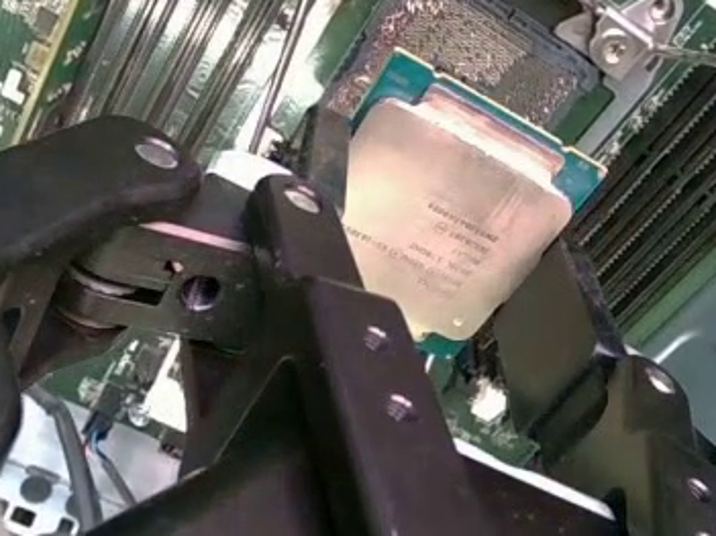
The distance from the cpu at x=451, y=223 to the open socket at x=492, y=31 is 5.7 cm.
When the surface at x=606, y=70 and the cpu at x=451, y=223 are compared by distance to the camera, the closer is the cpu at x=451, y=223.
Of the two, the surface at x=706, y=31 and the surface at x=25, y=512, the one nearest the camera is the surface at x=706, y=31.
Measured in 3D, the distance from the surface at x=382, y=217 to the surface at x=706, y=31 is 9.3 cm.
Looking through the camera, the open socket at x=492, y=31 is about 18.0 cm away.
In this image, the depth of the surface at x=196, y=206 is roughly 10.8 cm.
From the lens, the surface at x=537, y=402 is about 13.4 cm away.
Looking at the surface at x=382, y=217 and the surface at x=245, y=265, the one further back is the surface at x=382, y=217.
